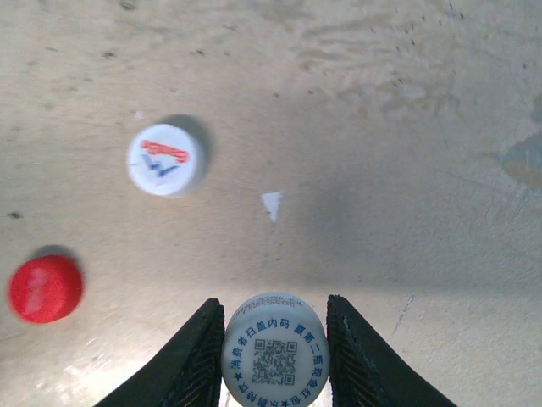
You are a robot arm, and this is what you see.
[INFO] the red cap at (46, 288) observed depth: 5.7 inches
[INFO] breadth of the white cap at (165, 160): 1.3 inches
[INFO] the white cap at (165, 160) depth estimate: 5.6 inches
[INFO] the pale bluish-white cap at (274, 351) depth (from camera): 3.4 inches
